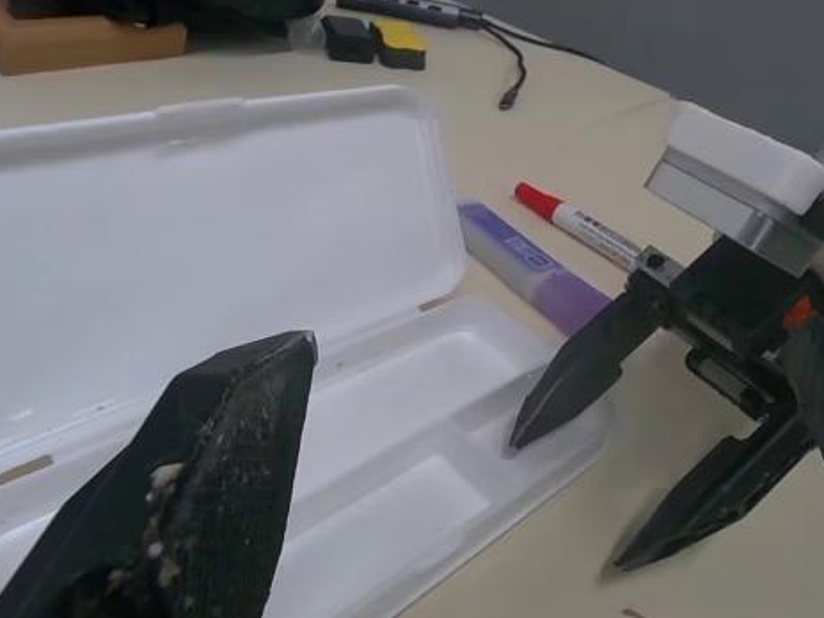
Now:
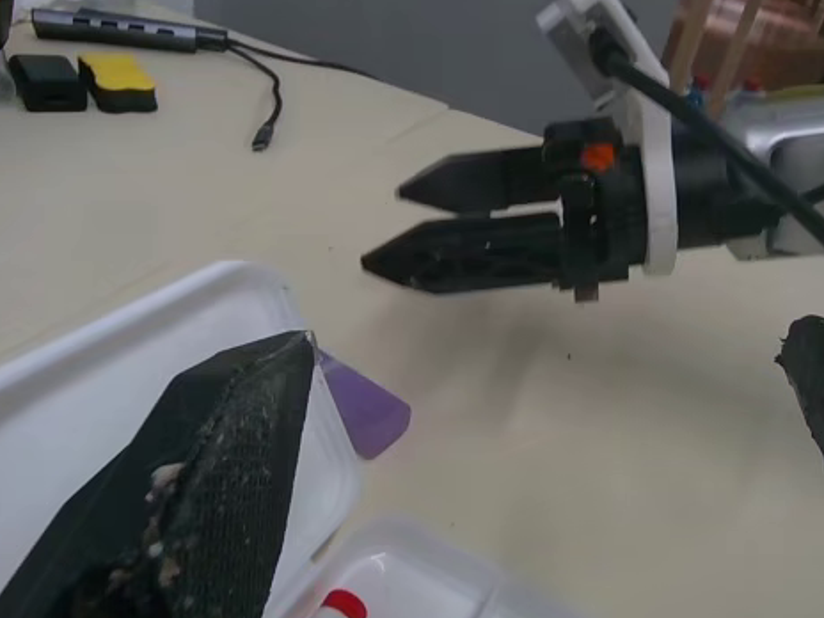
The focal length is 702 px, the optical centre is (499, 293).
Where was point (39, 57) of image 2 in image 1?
[343, 18]
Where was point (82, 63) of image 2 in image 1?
[373, 25]
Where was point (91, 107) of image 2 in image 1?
[375, 61]
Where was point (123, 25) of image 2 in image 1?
[402, 0]
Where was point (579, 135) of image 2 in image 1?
moved
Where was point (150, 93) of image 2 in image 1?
[422, 54]
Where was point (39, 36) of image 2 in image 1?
[339, 5]
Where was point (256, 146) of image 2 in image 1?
[502, 105]
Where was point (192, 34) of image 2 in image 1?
[456, 12]
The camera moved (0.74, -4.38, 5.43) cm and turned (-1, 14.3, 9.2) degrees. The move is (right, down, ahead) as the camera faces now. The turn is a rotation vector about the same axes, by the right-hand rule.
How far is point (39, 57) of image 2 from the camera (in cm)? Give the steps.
Match in image 1: (343, 18)
Lens distortion: too large to triangulate
Depth by eye: about 47.1 cm
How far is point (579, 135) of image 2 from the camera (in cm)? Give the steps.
Match in image 1: it moved, so can't triangulate
Depth by eye: about 25.8 cm
